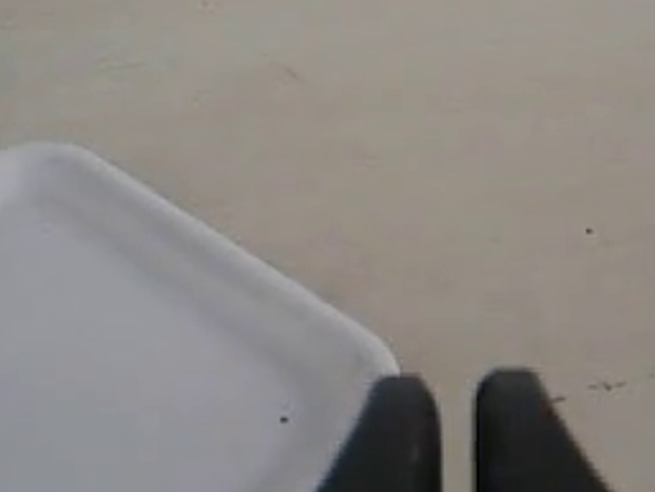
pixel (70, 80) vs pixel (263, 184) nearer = Pixel (263, 184)
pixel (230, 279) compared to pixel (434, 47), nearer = Pixel (230, 279)
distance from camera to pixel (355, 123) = 48.1 cm
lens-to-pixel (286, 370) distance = 38.5 cm
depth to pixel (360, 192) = 44.7 cm
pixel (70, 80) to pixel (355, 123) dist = 12.5 cm
